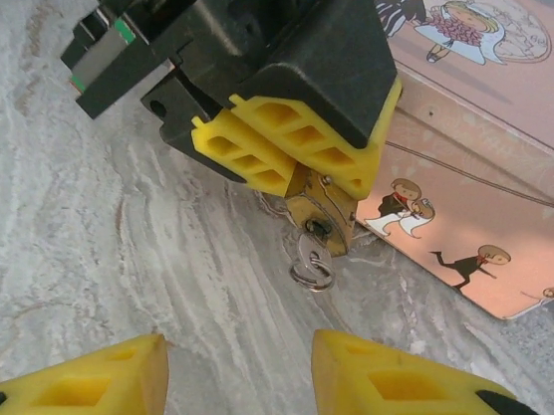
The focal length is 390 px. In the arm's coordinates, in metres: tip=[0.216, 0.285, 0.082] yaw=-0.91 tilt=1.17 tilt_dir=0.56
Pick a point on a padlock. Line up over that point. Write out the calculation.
Padlock: pixel (324, 219)
Going straight down, the gripper lands at: (201, 411)
Gap right in the picture ≈ 0.030 m
Gap up in the picture ≈ 0.046 m
Picture right, in the arm's axes = (cos(yaw), sin(yaw)) = (cos(-0.91), sin(-0.91)) = (0.614, -0.790)
Picture up, in the arm's axes = (-sin(yaw), cos(yaw)) = (0.790, 0.614)
Move = gap right × picture right + gap up × picture up = 0.030 × (0.614, -0.790) + 0.046 × (0.790, 0.614) = (0.055, 0.005) m
New position = tip + move = (0.216, 0.285) + (0.055, 0.005) = (0.271, 0.290) m
Distance to move = √(0.055² + 0.005²) = 0.055 m
Lined up to begin with (within 0.02 m)? 0.055 ≥ 0.02, so no
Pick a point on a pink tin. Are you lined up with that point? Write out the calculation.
Pink tin: pixel (474, 194)
Going straight down, the gripper lands at: (201, 411)
Gap right in the picture ≈ 0.108 m
Gap up in the picture ≈ 0.079 m
Picture right, in the arm's axes = (cos(yaw), sin(yaw)) = (cos(-0.91), sin(-0.91)) = (0.614, -0.790)
Picture up, in the arm's axes = (-sin(yaw), cos(yaw)) = (0.790, 0.614)
Move = gap right × picture right + gap up × picture up = 0.108 × (0.614, -0.790) + 0.079 × (0.790, 0.614) = (0.129, -0.037) m
New position = tip + move = (0.216, 0.285) + (0.129, -0.037) = (0.345, 0.248) m
Distance to move = √(0.129² + (-0.037)²) = 0.134 m
Lined up (within 0.02 m)? 0.134 ≥ 0.02, so no
